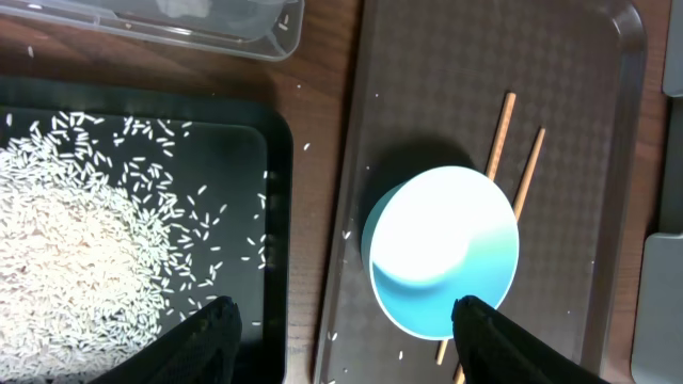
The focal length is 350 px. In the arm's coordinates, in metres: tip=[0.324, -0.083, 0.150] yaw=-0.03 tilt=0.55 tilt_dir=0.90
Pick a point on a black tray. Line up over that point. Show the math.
Black tray: at (236, 145)
Where the gripper would land: (265, 235)
Error right in the image ≈ -0.020 m
Error up in the image ≈ 0.061 m
Image right, in the arm's axes = (cos(yaw), sin(yaw)) = (cos(-0.03), sin(-0.03)) = (1.000, -0.030)
Image up, in the arm's axes = (-sin(yaw), cos(yaw)) = (0.030, 1.000)
Move = error right · image right + error up · image up = -0.020 · (1.000, -0.030) + 0.061 · (0.030, 1.000) = (-0.018, 0.062) m
Goal = tip + move = (0.324, -0.083) + (-0.018, 0.062) = (0.306, -0.021) m
Distance to move = √((-0.018)² + 0.062²) = 0.065 m
Lined up to begin with (within 0.02 m)? 0.065 ≥ 0.02, so no
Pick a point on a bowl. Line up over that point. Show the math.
Bowl: at (440, 241)
Where the gripper would land: (265, 235)
Error right in the image ≈ 0.138 m
Error up in the image ≈ -0.009 m
Image right, in the arm's axes = (cos(yaw), sin(yaw)) = (cos(-0.03), sin(-0.03)) = (1.000, -0.030)
Image up, in the arm's axes = (-sin(yaw), cos(yaw)) = (0.030, 1.000)
Move = error right · image right + error up · image up = 0.138 · (1.000, -0.030) + (-0.009) · (0.030, 1.000) = (0.138, -0.013) m
Goal = tip + move = (0.324, -0.083) + (0.138, -0.013) = (0.462, -0.096) m
Distance to move = √(0.138² + (-0.013)²) = 0.139 m
Lined up to begin with (within 0.02 m)? 0.139 ≥ 0.02, so no
